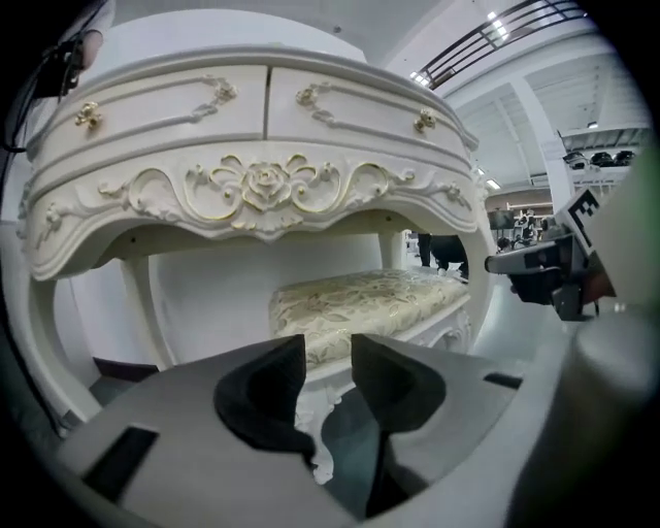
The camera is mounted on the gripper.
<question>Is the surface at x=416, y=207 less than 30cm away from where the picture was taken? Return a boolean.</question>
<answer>true</answer>
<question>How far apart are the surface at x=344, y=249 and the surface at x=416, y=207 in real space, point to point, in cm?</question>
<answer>Looks like 44.5cm.</answer>
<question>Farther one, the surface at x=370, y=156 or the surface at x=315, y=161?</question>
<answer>The farther one is the surface at x=370, y=156.</answer>
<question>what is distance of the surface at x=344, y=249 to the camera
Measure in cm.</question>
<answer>62.2cm, roughly.</answer>
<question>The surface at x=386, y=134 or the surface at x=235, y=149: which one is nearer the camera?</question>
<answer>Going with the surface at x=235, y=149.</answer>
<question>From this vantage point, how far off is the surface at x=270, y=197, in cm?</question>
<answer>I'd estimate 11.4cm.</answer>
